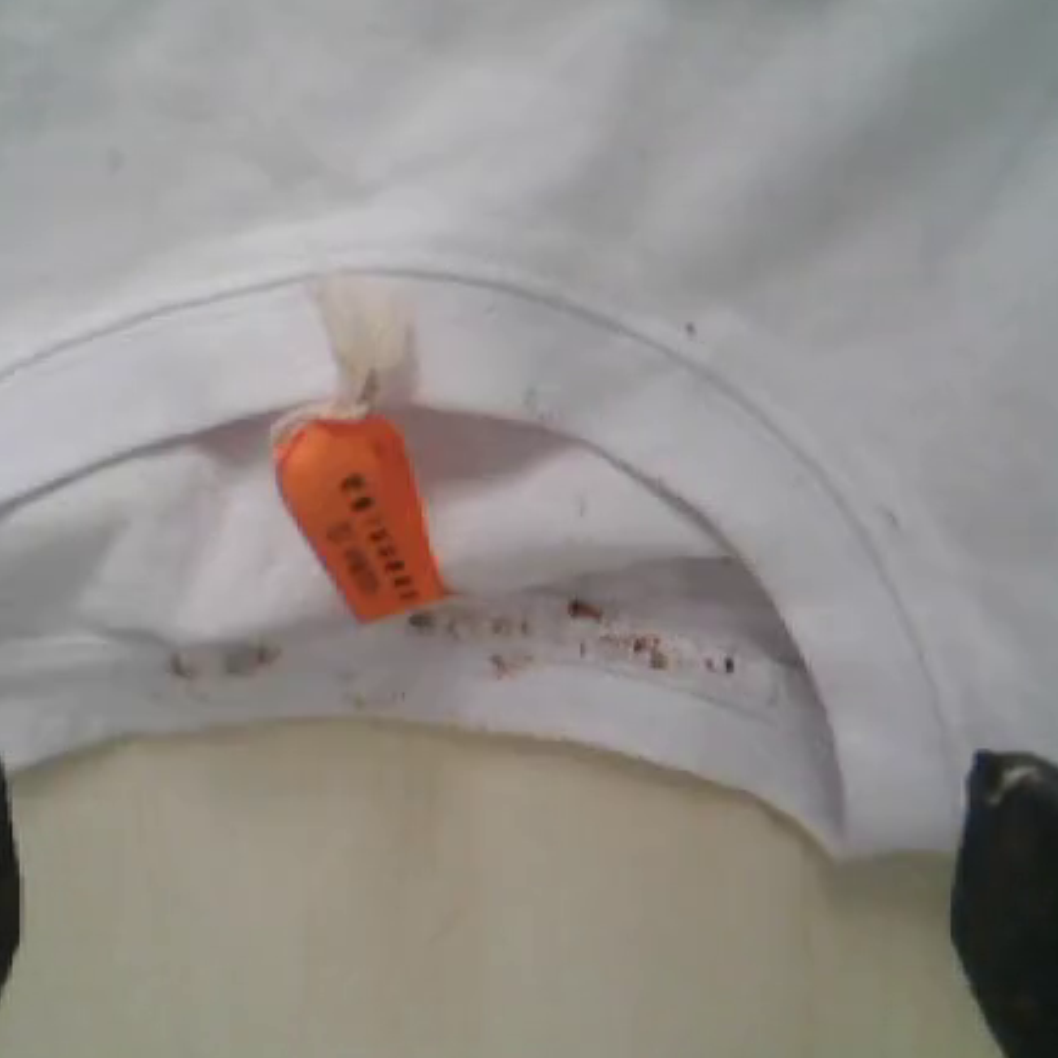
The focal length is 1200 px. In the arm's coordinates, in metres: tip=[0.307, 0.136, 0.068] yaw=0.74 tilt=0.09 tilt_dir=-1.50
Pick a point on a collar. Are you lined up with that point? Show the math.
Collar: at (437, 357)
Where the gripper would land: (518, 491)
Gap right in the image ≈ -0.014 m
Gap up in the image ≈ 0.022 m
Image right, in the arm's axes = (cos(yaw), sin(yaw)) = (cos(0.74), sin(0.74)) = (0.738, 0.674)
Image up, in the arm's axes = (-sin(yaw), cos(yaw)) = (-0.674, 0.738)
Move = gap right · image right + gap up · image up = -0.014 · (0.738, 0.674) + 0.022 · (-0.674, 0.738) = (-0.025, 0.007) m
Target = tip + move = (0.307, 0.136) + (-0.025, 0.007) = (0.282, 0.143) m
Length of the move = √((-0.025)² + 0.007²) = 0.026 m
Lined up (within 0.02 m)? 0.026 ≥ 0.02, so no
